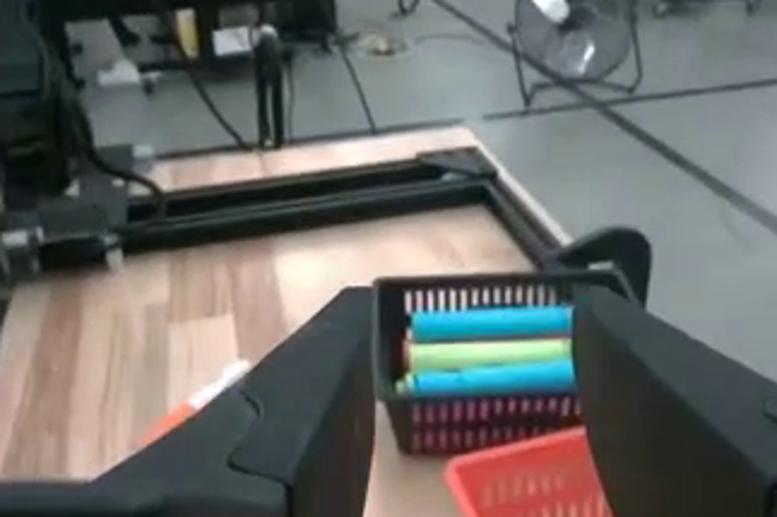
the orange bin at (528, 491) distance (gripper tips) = 11.1 inches.
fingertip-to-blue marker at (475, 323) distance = 14.5 inches.
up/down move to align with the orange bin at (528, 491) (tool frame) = Down 8.0 inches.
